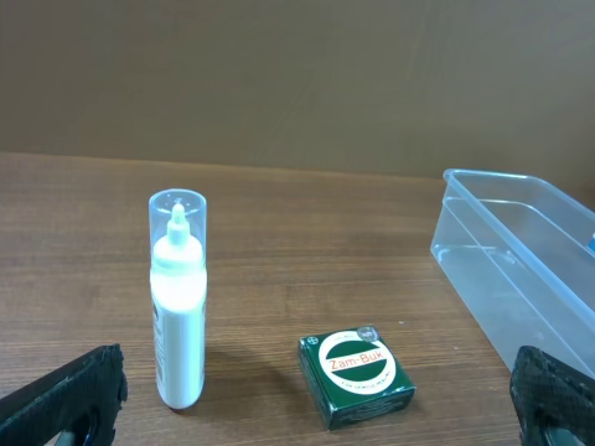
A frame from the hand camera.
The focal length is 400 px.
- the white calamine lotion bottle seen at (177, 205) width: 3 centimetres
